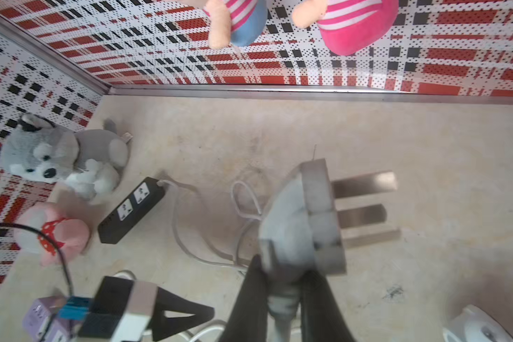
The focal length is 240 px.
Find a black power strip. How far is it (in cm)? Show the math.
Position in the image: (132, 210)
Edges: (121, 201), (140, 220)
Apparent size = √((140 − 121)² + (220 − 201)²) = 27 px
True size ≈ 6.0 cm
Distance from the camera = focal length × true size / apparent size = 240 × 6.0 / 27 = 53.3 cm
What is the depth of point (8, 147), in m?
0.443
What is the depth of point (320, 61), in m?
0.511
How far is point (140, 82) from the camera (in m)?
0.787
